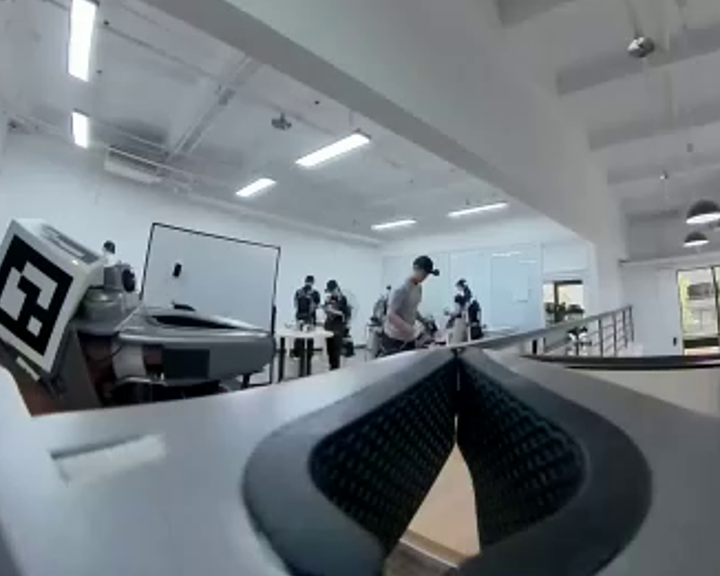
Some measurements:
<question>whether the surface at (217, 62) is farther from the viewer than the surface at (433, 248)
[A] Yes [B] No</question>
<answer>[B] No</answer>
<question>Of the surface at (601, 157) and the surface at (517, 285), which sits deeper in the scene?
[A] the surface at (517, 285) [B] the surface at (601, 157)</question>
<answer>[A] the surface at (517, 285)</answer>
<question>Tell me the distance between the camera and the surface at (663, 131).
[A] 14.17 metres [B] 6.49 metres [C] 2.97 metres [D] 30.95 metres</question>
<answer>[C] 2.97 metres</answer>
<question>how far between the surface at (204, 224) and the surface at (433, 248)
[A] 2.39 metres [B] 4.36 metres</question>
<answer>[B] 4.36 metres</answer>
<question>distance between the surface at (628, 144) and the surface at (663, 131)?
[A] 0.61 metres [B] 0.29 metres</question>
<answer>[A] 0.61 metres</answer>
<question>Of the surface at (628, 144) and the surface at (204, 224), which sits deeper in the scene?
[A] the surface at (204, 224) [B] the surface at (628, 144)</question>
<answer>[A] the surface at (204, 224)</answer>
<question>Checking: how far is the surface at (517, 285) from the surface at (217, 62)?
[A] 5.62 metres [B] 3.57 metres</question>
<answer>[A] 5.62 metres</answer>
